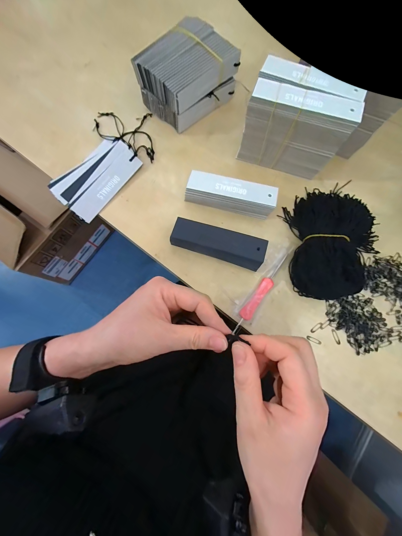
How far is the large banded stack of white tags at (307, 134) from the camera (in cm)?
29.8
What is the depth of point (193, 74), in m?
0.30
